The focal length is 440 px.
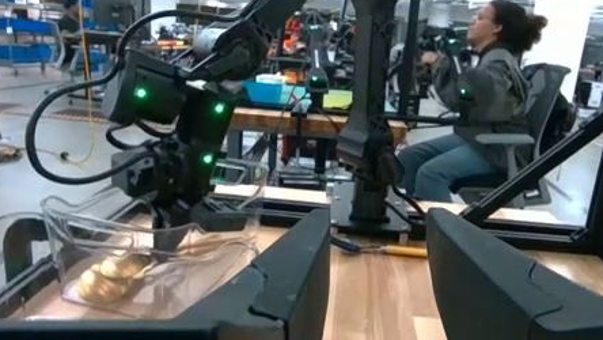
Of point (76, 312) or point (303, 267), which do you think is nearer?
point (303, 267)

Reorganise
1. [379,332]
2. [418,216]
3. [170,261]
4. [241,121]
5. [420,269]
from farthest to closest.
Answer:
[241,121] > [418,216] > [420,269] > [170,261] > [379,332]

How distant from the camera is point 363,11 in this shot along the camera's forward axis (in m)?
0.588

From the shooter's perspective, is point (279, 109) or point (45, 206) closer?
point (45, 206)

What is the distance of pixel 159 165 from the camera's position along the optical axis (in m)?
0.463

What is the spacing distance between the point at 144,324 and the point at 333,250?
0.611 metres

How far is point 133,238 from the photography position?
19.32 inches

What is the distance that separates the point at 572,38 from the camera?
4.402 meters

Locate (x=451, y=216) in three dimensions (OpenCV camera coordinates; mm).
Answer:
(34, 11, 97)

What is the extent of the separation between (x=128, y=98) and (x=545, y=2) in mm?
5114

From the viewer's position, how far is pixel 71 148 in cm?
384.4

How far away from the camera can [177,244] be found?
502 mm

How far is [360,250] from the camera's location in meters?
0.624

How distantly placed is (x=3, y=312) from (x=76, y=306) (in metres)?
0.062

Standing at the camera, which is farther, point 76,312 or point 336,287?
point 336,287

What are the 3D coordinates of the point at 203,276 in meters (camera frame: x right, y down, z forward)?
(-0.115, 0.126, 0.538)

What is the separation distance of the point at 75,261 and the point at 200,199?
150mm

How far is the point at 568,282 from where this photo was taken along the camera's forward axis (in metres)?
0.066

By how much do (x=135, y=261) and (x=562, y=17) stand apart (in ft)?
16.984

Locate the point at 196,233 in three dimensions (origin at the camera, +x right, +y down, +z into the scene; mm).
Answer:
(-117, 71, 512)

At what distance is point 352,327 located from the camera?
1.542ft

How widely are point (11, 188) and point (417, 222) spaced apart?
124.01 inches

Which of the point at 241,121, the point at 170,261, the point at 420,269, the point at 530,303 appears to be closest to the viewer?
the point at 530,303
